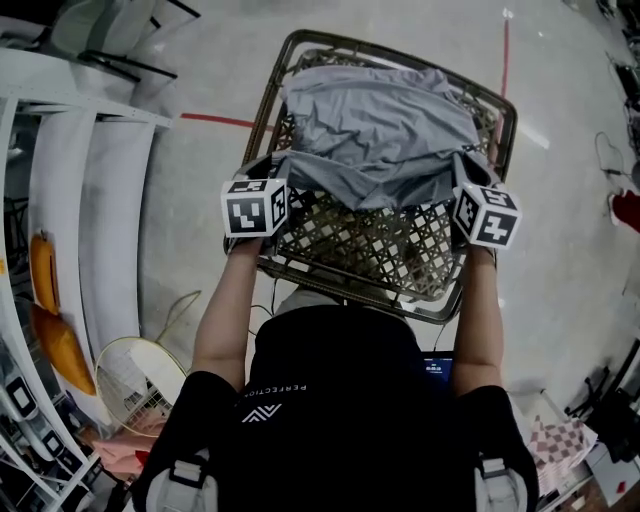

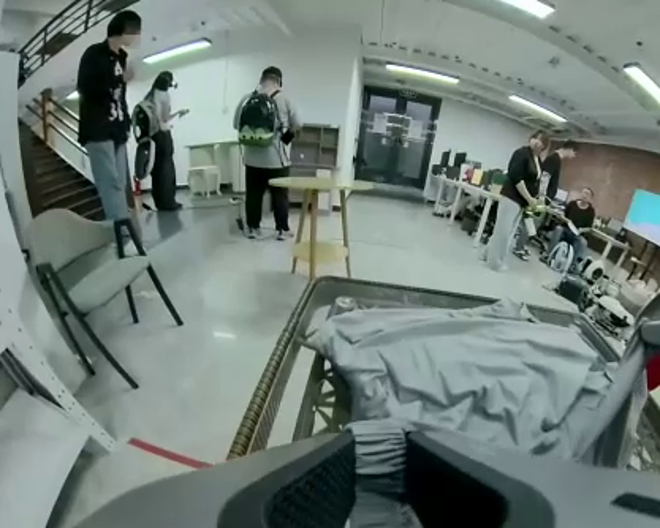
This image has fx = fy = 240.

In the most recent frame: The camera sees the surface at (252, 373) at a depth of 1002 mm.
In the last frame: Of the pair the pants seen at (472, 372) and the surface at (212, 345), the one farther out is the surface at (212, 345).
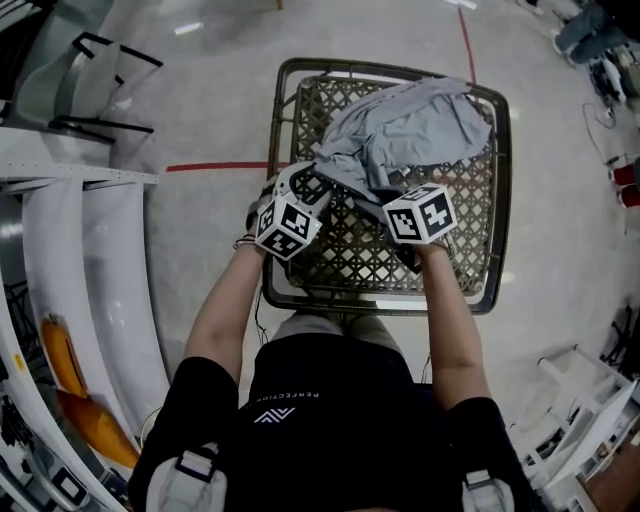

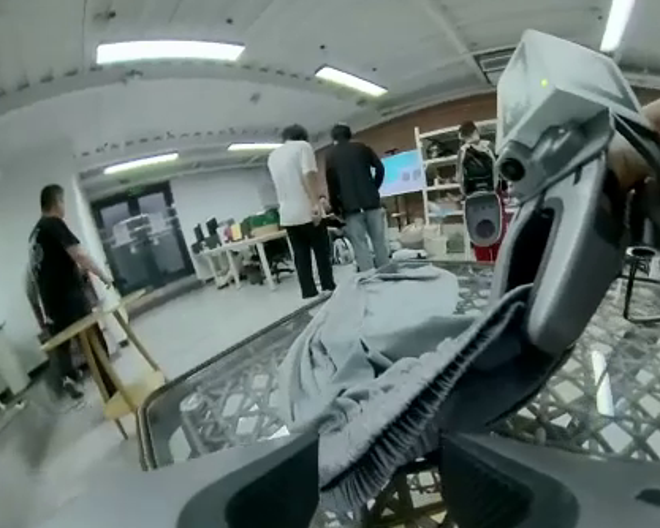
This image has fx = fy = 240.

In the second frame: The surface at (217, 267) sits 1954 mm from the camera.
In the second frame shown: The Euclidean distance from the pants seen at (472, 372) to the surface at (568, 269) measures 3949 mm.
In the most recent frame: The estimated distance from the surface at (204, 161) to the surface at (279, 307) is 4689 mm.
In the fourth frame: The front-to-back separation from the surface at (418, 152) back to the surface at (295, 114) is 815 mm.
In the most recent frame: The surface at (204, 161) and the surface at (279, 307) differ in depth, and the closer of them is the surface at (279, 307).
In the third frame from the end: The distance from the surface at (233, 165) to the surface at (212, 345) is 3161 mm.
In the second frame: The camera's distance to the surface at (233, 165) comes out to 3553 mm.
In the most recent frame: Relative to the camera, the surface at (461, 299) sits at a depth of 309 mm.
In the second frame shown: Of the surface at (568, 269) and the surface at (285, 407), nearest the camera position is the surface at (285, 407).
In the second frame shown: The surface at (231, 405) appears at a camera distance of 848 mm.
